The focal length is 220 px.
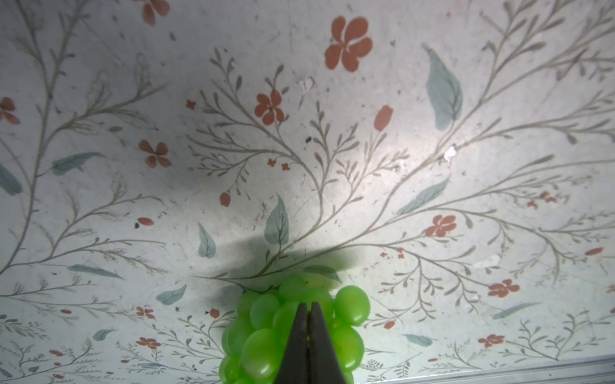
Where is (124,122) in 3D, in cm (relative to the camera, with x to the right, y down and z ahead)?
(-7.8, -2.8, 9.2)

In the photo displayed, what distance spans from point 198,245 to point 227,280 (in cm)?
3.2

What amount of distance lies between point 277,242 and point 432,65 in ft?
0.34

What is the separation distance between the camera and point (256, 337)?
108mm

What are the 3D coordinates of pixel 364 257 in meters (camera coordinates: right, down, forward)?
(0.034, 0.036, 0.130)

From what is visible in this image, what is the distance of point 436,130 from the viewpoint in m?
0.09

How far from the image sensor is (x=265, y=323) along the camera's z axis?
12.0cm

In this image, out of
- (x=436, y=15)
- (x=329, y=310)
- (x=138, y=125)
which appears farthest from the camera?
(x=329, y=310)

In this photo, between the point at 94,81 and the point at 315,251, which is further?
the point at 315,251

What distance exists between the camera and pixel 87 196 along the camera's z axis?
112 millimetres

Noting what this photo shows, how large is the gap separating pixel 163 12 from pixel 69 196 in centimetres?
10.3

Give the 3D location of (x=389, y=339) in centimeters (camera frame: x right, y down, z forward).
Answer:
(6.6, 11.2, 17.5)

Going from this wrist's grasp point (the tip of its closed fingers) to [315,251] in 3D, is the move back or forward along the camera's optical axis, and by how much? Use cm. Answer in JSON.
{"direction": "forward", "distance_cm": 3.4}

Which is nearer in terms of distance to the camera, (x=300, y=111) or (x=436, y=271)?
(x=300, y=111)

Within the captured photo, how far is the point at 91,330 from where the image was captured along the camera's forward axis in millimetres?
180

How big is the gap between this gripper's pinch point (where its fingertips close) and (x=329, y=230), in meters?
0.04

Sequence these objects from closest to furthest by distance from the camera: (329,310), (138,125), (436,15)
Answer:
(436,15)
(138,125)
(329,310)

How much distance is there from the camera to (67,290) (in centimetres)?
15.3

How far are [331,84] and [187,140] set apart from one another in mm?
66

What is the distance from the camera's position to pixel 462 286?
14.1cm

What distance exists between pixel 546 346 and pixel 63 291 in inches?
14.63

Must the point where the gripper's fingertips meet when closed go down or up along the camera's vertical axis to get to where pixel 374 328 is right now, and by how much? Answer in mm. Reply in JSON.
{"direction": "down", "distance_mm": 49}

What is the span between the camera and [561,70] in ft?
0.26

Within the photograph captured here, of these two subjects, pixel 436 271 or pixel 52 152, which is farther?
pixel 436 271

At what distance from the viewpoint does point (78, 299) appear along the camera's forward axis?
15.8cm

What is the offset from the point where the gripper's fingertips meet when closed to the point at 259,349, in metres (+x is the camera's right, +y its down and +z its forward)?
(-0.022, 0.020, 0.010)

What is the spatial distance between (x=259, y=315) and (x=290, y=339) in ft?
0.19
